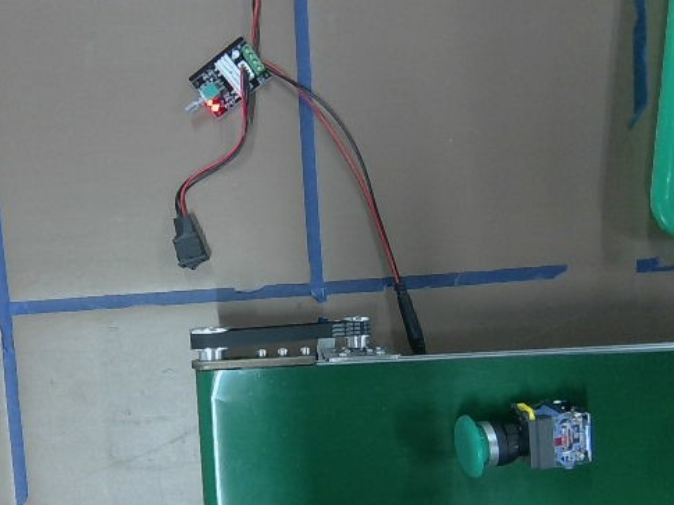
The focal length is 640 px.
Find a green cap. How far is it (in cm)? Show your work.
Position in the image: (470, 441)
Edge pixels: (471, 419), (471, 476)
Size in the image = 476 - 419 = 57 px
Physical size ≈ 3.6 cm
Distance from the camera = focal length × physical size / size in the image = 640 × 3.6 / 57 = 40.4 cm
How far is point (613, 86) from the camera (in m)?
0.465
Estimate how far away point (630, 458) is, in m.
0.417
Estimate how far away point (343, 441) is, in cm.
41.8
